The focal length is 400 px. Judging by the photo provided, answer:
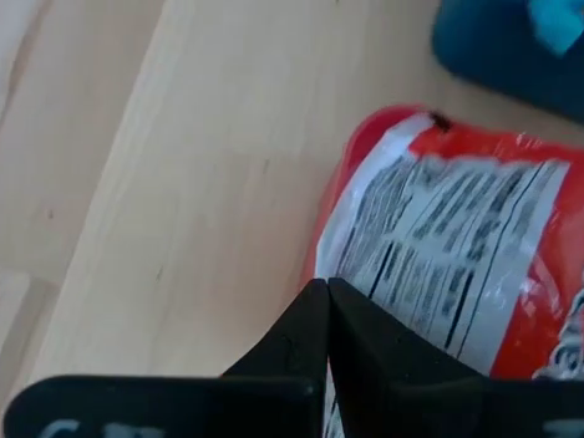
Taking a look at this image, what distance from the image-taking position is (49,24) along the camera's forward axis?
6.92 inches

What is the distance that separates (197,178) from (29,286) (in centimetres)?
8.6

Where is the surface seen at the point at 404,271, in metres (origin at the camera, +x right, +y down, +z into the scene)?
(0.028, 0.013, 0.100)

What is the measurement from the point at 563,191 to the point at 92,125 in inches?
6.90

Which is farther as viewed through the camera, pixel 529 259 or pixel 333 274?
pixel 333 274

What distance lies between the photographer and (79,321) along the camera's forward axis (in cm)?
17.2

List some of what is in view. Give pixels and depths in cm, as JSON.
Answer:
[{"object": "red packet", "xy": [482, 244], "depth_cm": 9.1}]

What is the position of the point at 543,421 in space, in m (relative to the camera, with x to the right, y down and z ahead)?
(0.022, 0.018, 0.036)

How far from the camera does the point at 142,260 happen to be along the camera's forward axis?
177 millimetres

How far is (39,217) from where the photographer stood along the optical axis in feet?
0.564

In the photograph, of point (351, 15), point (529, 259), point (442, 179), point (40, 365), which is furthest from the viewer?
point (351, 15)

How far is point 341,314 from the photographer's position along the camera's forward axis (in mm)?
83

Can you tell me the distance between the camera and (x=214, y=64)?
0.184 metres

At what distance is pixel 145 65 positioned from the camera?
0.180 metres

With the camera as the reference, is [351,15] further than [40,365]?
Yes

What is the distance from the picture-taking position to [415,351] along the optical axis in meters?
0.066

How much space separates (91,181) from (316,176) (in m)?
0.100

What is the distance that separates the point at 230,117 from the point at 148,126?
37 millimetres
